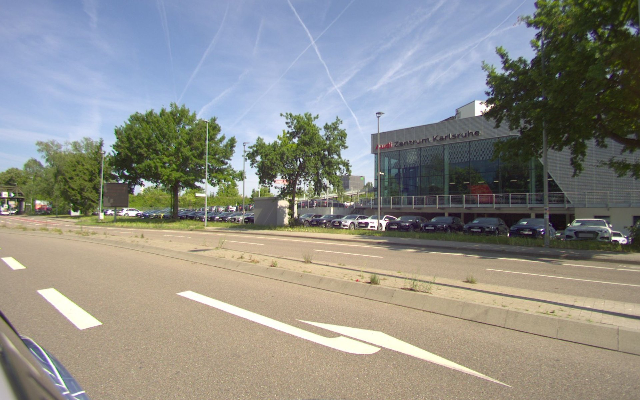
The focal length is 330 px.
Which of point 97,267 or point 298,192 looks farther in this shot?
point 298,192

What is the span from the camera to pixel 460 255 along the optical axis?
11813 millimetres

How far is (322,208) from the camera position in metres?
48.2

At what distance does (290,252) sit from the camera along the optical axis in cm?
1149

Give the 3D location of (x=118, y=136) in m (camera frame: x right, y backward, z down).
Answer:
(-20.79, -35.09, -6.43)

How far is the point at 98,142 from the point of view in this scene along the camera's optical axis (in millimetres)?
58570

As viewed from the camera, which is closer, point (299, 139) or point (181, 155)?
point (299, 139)

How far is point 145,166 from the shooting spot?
112 feet

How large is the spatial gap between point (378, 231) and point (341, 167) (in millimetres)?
6098

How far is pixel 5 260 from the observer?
32.0 feet

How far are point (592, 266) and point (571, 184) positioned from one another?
24.6 m

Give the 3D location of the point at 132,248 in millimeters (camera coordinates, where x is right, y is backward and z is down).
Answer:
(-6393, -11639, 1681)

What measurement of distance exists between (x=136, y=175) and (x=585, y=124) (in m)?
39.6

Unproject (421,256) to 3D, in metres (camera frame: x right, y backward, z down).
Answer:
(3.48, -10.91, 1.85)

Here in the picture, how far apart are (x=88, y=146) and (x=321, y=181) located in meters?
66.1

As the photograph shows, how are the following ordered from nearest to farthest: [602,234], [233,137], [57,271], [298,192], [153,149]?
[57,271], [602,234], [298,192], [153,149], [233,137]

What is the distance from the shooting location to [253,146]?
24571 millimetres

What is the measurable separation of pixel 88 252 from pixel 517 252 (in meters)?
15.3

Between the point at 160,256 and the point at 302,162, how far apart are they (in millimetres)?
18285

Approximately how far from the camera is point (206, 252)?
9223 mm

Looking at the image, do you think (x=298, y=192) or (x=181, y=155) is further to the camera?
(x=181, y=155)

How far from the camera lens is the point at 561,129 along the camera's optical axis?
1346 cm

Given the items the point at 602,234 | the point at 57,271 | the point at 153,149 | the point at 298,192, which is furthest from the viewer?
the point at 153,149
